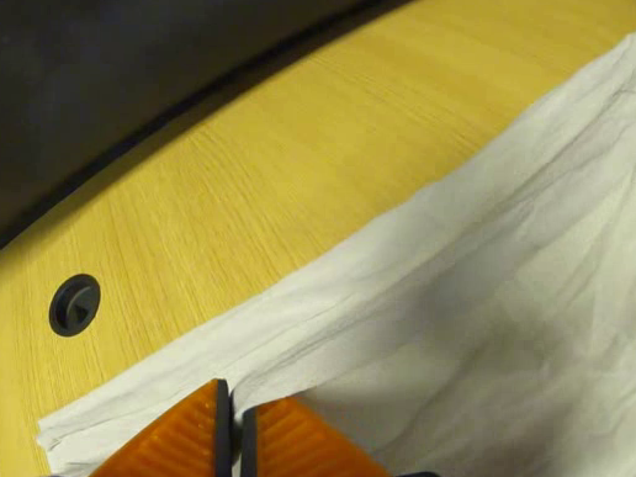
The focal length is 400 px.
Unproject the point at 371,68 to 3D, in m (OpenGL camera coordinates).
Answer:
(0.062, 0.192, -0.364)

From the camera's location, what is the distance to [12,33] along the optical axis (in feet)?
0.689

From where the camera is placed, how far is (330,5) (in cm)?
37.2

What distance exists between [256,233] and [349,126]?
134mm

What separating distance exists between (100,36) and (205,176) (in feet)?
0.599

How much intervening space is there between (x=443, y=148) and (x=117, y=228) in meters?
0.300

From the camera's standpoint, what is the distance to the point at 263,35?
366mm

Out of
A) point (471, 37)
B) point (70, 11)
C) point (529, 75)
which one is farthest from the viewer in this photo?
point (471, 37)

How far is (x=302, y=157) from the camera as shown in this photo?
0.323 meters

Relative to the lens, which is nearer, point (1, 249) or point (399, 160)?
point (399, 160)

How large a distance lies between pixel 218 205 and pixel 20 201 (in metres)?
0.248

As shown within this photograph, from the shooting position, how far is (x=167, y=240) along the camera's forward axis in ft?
1.033

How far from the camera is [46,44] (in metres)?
0.241

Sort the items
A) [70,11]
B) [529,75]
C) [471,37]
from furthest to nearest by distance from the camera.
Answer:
[471,37] → [529,75] → [70,11]

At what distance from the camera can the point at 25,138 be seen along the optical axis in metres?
0.298

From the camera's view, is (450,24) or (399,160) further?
(450,24)

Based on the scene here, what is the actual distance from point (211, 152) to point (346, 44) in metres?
0.210

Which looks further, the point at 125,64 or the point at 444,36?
the point at 444,36

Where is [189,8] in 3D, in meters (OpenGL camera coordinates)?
(-0.111, 0.250, -0.301)

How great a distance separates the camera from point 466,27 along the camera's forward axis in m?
0.366

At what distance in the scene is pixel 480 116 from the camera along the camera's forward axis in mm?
293

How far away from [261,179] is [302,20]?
224mm

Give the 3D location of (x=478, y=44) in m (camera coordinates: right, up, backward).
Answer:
(0.182, 0.223, -0.347)
